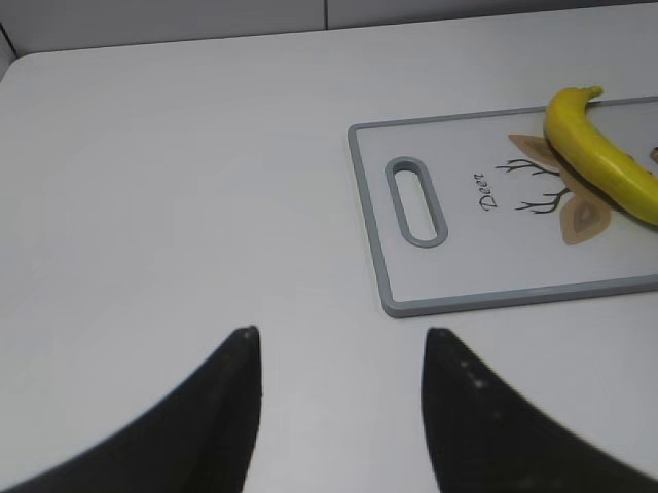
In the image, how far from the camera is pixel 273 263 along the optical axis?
1.375ft

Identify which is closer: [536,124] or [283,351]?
[283,351]

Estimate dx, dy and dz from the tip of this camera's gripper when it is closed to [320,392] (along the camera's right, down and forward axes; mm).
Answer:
(-10, 79, 227)

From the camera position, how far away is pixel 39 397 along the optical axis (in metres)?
0.349

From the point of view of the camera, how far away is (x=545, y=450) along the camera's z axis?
71 millimetres

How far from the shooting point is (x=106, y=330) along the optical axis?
382 mm

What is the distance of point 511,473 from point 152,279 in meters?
0.382

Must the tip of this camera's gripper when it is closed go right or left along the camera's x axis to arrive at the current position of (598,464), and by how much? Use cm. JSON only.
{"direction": "right", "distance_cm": 3.3}

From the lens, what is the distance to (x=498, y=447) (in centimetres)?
7.4

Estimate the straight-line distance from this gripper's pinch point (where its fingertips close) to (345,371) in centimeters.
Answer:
24.6

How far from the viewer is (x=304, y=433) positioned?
1.082 feet

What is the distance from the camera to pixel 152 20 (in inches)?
24.77

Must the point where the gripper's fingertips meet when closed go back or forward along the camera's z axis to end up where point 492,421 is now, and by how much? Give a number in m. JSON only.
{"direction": "back", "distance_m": 0.041}

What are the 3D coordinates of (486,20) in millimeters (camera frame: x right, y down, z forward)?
(202, -276, 665)

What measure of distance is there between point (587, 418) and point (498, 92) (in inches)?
14.10

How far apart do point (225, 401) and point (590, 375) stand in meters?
0.337

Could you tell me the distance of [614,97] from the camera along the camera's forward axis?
0.552 m

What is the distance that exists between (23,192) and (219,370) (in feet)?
1.549

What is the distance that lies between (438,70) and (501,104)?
9.0 cm

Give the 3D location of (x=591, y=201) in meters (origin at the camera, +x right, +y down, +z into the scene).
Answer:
(0.228, -0.026, 0.447)

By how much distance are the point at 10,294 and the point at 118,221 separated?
10.0 cm

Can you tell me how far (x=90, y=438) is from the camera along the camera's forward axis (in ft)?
1.086

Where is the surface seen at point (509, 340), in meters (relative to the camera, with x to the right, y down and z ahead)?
(0.130, 0.080, 0.371)

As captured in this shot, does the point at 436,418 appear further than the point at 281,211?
No

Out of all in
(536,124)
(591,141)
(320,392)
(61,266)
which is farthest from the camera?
(536,124)

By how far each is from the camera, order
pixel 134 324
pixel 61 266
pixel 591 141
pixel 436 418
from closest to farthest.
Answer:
pixel 436 418, pixel 134 324, pixel 61 266, pixel 591 141
